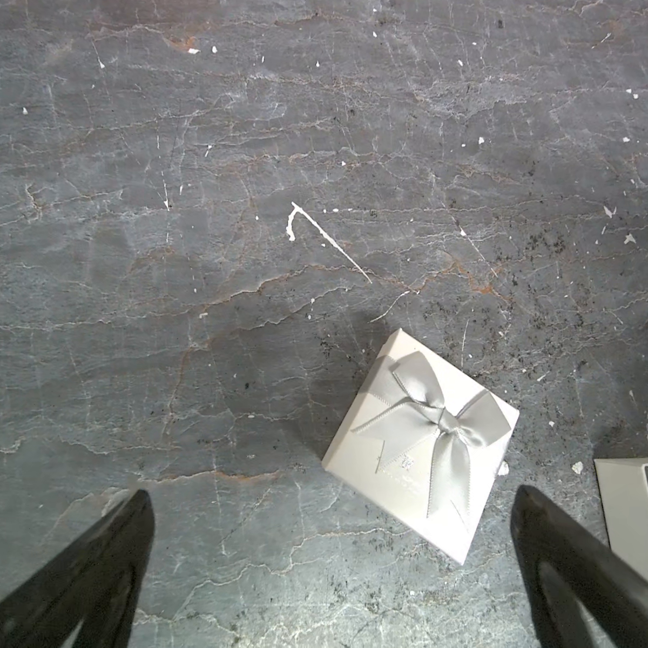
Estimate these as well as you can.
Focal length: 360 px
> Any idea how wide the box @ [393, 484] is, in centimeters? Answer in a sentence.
To fit around the box @ [393, 484], the fingers should spread 7.6 cm.
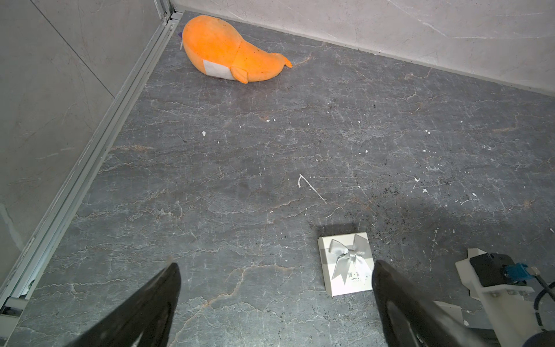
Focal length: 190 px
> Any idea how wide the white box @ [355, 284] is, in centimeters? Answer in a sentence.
To fit around the white box @ [355, 284], the fingers should spread 7.7 cm.
